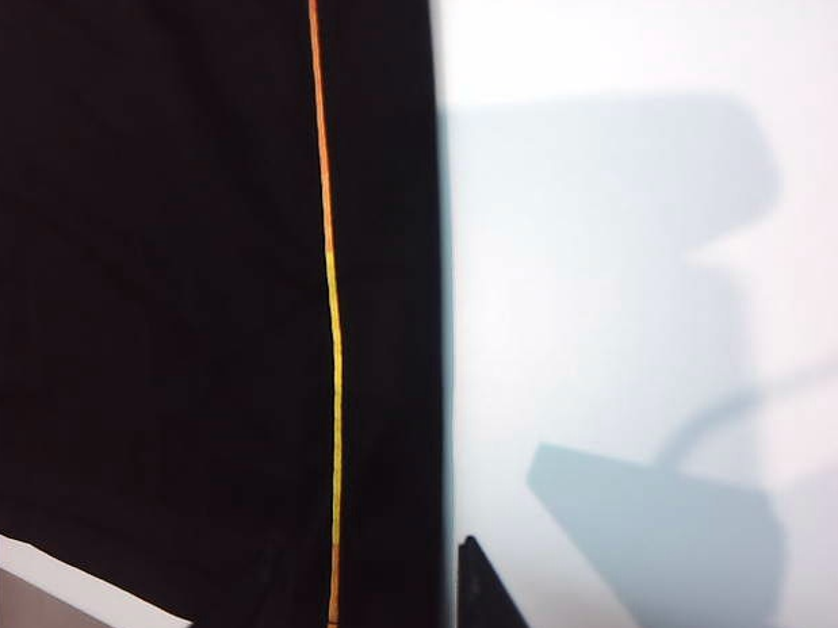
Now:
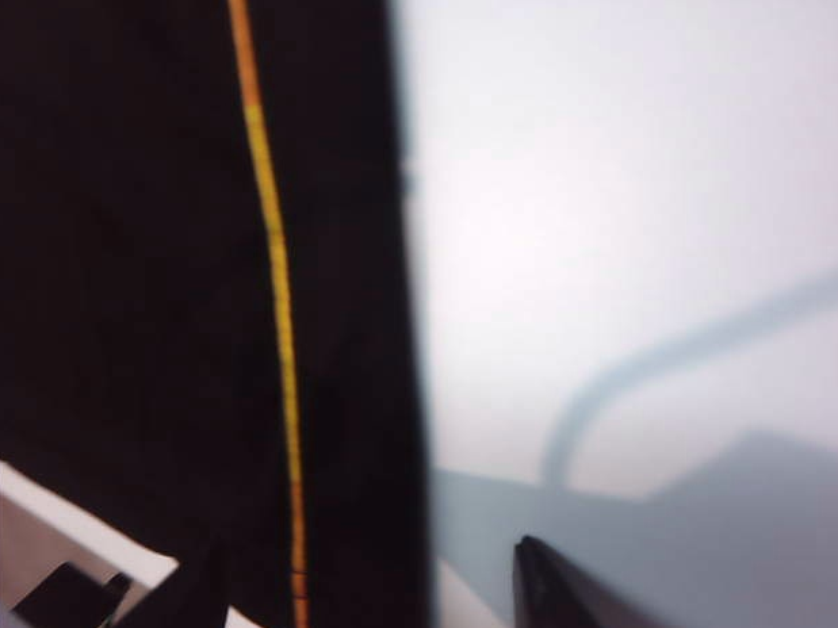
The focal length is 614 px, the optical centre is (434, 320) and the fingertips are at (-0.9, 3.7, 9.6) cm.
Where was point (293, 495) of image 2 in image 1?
[333, 555]
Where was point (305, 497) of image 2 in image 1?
[341, 557]
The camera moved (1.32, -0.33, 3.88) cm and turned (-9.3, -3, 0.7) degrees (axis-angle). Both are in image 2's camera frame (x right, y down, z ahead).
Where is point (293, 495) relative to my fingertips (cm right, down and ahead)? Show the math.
Same point in image 1: (333, 555)
Lens distortion: small
Corrected for the turn = (333, 555) rotated by (9.3, 3, -0.7) degrees = (372, 446)
Shift in x = 372 - 293 = 79 px
Pixels from centre = 372 - 434 = -62 px
Depth = (focal length * move right - pixels from centre * move ahead) / shift = (614 * 1.32 - (-62) * 3.88) / 79 = (810.48 - (-240.56)) / 79 = 1051.04 / 79 = 13.3 cm
Right of the camera = (x - centre x) * depth / focal length = (293 - 434) * 13.3 / 614 = -3.1 cm
Down from the camera = (y - centre y) * depth / focal length = (495 - 320) * 13.3 / 614 = 3.8 cm
Offset = (right, down, depth) - fingertips = (-3.1, 3.8, 13.3) - (-0.9, 3.7, 9.6) = (-2.2, 0.1, 3.7) cm
Would closing now pinch that exact spot? no
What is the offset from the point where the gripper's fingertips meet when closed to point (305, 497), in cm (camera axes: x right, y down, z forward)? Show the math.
Same point in image 1: (341, 557)
Lens distortion: small
Corrected for the turn = (341, 557) rotated by (9.3, 3, -0.7) degrees = (379, 448)
Shift in x = 379 - 305 = 74 px
Pixels from centre = 379 - 434 = -55 px
Depth = (focal length * move right - pixels from centre * move ahead) / shift = (614 * 1.32 - (-55) * 3.88) / 74 = (810.48 - (-213.4)) / 74 = 1023.88 / 74 = 13.8 cm
Right of the camera = (x - centre x) * depth / focal length = (305 - 434) * 13.8 / 614 = -2.9 cm
Down from the camera = (y - centre y) * depth / focal length = (497 - 320) * 13.8 / 614 = 4.0 cm
Offset = (right, down, depth) - fingertips = (-2.9, 4.0, 13.8) - (-0.9, 3.7, 9.6) = (-2.0, 0.3, 4.2) cm
Would closing now pinch that exact spot? no
